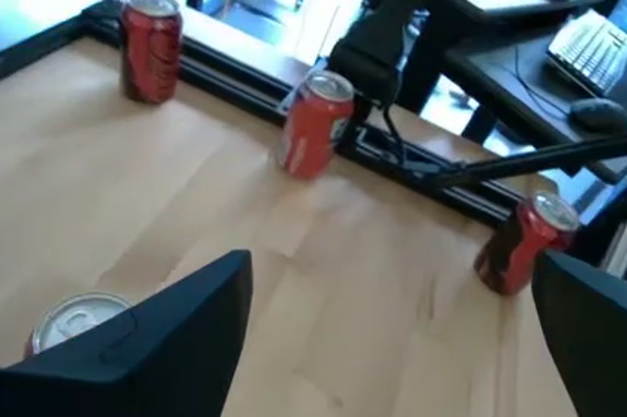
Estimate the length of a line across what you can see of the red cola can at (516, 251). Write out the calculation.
Actual span ~ 12.8 cm
Opposite edges: (485, 283), (566, 202)
Apparent span = sqrt((566 - 485)**2 + (283 - 202)**2) = 115 px
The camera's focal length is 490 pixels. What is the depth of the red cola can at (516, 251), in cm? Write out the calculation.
Depth = focal length * actual span / apparent span = 490 * 12.8 / 115 = 54.5 cm
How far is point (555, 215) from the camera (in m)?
0.50
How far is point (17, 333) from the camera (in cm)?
37.0
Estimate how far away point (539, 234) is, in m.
0.50
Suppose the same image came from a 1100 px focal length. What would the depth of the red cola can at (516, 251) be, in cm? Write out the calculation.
Depth = focal length * actual span / apparent span = 1100 * 12.8 / 115 = 122.4 cm
